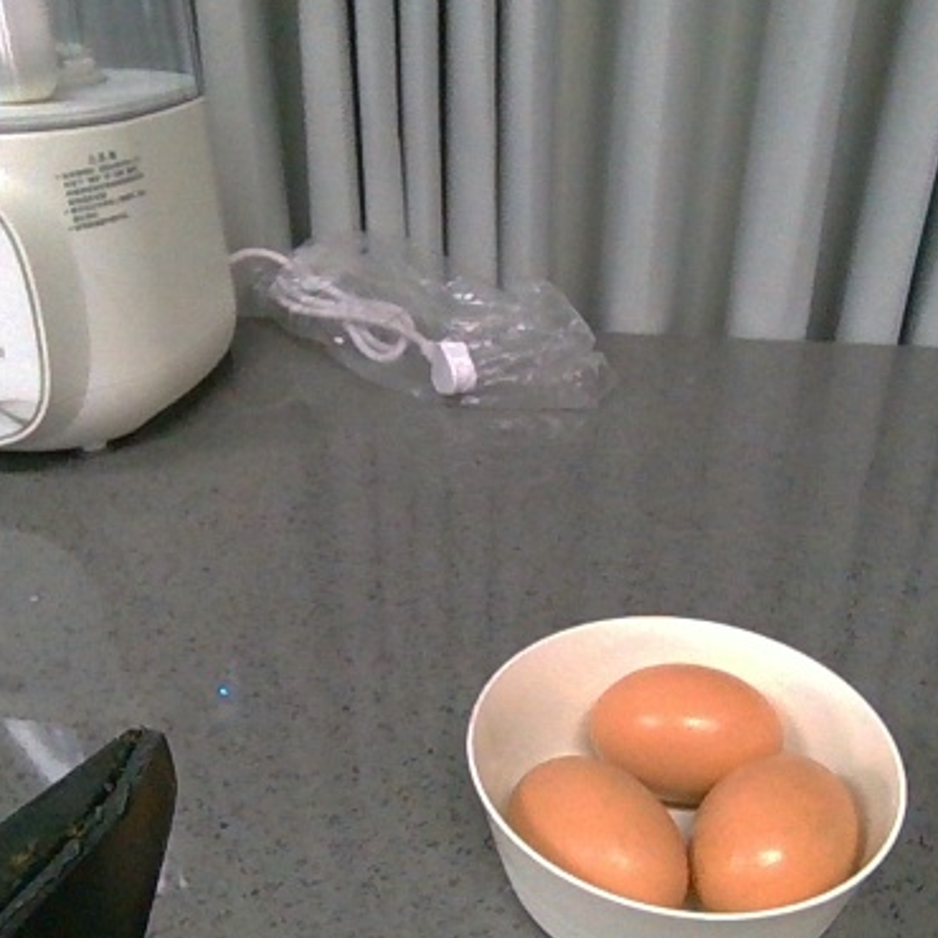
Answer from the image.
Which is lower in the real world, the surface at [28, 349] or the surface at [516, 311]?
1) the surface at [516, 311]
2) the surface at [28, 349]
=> 1
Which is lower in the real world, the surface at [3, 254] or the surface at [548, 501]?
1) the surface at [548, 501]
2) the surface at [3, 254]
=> 1
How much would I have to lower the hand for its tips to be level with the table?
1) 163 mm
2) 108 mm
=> 1
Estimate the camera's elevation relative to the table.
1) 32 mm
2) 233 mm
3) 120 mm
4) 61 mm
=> 2
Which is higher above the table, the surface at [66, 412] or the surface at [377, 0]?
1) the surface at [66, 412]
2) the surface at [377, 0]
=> 2
